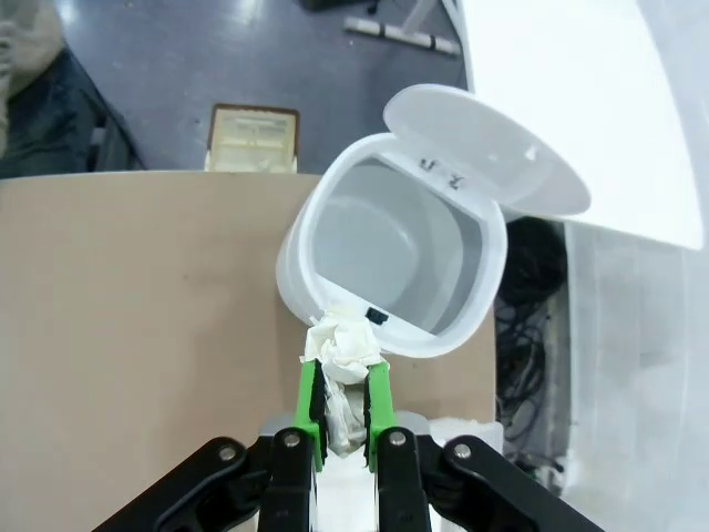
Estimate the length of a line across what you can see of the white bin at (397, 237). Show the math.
Actual size ≈ 13.4 cm
Edges: (339, 155), (493, 295)
Size in pixels = √((493 − 339)² + (295 − 155)²) = 208 px
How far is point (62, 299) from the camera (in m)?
0.290
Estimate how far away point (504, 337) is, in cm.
142.1
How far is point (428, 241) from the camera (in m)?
0.348
